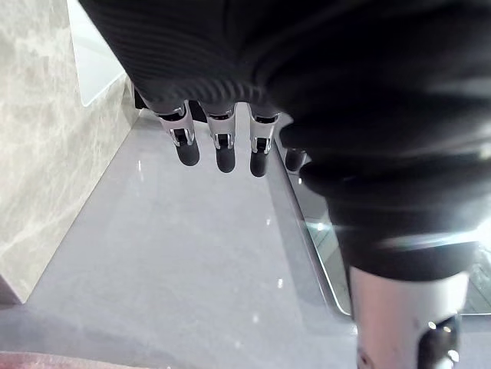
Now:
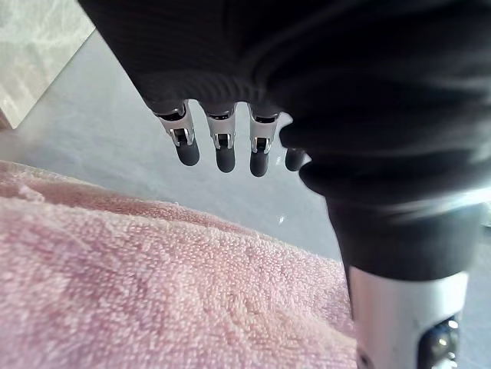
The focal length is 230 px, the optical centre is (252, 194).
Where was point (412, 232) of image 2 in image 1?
on the gripper
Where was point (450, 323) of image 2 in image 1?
on the gripper
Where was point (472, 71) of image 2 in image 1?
on the gripper
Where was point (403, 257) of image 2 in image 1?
on the gripper
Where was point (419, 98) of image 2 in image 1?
on the gripper
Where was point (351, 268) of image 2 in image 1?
on the gripper
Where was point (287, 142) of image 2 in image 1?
on the gripper
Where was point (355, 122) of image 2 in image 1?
on the gripper
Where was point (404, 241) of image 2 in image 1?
on the gripper
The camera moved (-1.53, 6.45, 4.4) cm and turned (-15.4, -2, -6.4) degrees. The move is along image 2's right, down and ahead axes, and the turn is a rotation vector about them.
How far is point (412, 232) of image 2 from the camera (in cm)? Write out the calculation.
Match in image 1: it moves with the camera, so can't triangulate
Depth by eye ≈ 4.7 cm
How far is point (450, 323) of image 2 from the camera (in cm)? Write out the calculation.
Match in image 1: it moves with the camera, so can't triangulate
Depth by eye ≈ 4.9 cm
